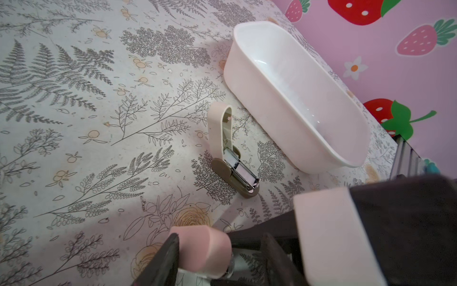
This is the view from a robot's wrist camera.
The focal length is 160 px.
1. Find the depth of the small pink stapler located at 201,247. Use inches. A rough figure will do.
4
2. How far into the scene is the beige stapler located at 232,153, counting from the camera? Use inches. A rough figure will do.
7
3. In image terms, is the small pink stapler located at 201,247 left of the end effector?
Yes.
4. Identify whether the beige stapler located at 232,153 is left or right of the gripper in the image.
right
